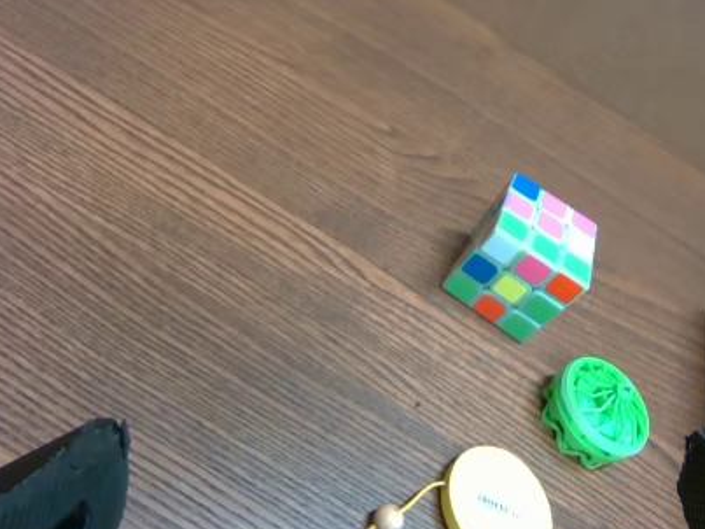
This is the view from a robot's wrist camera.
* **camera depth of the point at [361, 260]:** 30.5 centimetres.
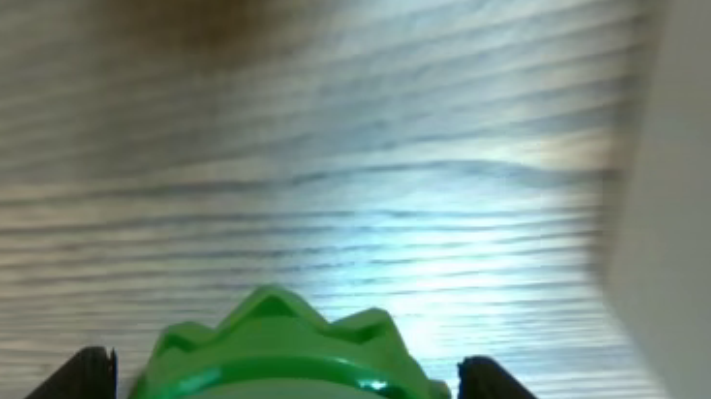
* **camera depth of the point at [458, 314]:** 19.2 centimetres.
